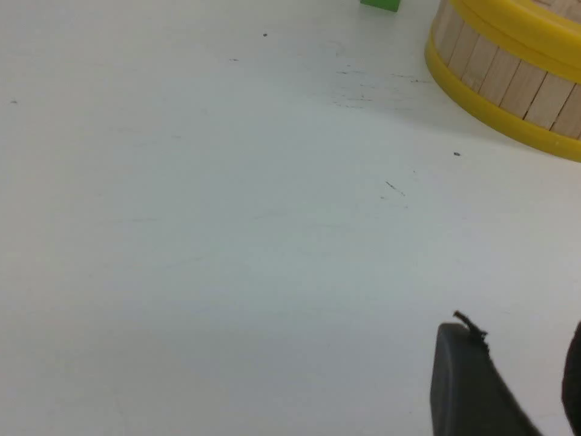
The z-distance from the camera to the spot at [171, 174] is 30.0 cm.
The z-distance from the camera to the spot at [359, 93] is 38.6 cm.
The z-distance from the camera to the spot at [269, 347] is 23.0 cm.
The z-distance from the camera to the spot at [433, 51] is 41.7 cm.
The z-distance from the camera to the spot at [29, 237] is 25.7 cm.
The z-distance from the camera to the spot at [572, 120] is 34.8 cm.
The distance between the lens and the spot at [477, 260] is 28.2 cm.
Going straight from the spot at [433, 51] to the spot at [572, 120] covers 11.9 cm.
